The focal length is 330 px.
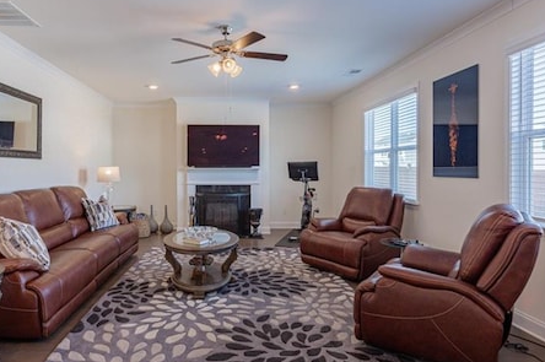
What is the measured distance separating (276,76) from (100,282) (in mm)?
3635

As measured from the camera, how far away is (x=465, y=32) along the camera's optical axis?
344 centimetres

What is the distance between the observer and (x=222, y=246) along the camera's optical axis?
331cm

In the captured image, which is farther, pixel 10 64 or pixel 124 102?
pixel 124 102

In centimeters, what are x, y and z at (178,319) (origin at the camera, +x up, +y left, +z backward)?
(-118, 81, -273)

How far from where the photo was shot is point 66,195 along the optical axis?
13.0 ft

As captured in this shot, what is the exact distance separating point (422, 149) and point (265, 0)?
2671 mm

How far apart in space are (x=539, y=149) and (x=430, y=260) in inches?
47.1

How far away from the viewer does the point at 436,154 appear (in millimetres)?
3959

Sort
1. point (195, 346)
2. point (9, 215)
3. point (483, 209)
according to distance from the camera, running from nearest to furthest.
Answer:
point (195, 346), point (9, 215), point (483, 209)

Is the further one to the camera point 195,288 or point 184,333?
point 195,288

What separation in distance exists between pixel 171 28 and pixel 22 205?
7.74 ft

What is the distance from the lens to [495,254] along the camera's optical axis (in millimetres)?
2223

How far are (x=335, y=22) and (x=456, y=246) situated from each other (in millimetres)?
2558

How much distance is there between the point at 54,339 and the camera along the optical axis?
2.31m

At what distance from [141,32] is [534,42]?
10.9 ft

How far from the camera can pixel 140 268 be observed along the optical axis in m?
4.00

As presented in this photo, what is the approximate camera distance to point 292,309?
3063 millimetres

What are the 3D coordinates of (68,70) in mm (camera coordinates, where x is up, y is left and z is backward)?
(1540, 2849, -4147)

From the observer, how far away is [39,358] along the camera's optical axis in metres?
2.07

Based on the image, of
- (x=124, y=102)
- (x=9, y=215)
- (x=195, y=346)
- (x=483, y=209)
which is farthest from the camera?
(x=124, y=102)

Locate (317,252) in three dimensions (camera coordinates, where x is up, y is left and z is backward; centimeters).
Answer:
(-88, -52, -421)

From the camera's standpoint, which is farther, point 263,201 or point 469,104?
point 263,201
